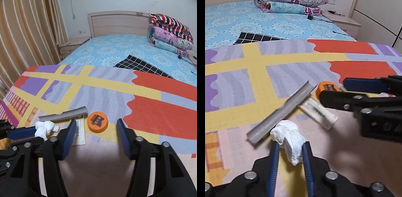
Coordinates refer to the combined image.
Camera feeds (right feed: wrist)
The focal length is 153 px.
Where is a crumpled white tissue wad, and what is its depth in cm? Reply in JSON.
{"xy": [293, 137], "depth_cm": 12.3}
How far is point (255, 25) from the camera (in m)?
0.90
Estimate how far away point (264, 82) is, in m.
0.19
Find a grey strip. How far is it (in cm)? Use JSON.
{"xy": [284, 110], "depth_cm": 15.3}
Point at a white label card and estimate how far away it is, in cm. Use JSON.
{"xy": [319, 112], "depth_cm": 17.1}
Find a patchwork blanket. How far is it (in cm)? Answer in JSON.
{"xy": [226, 93], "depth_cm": 16.8}
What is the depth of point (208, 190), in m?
0.06
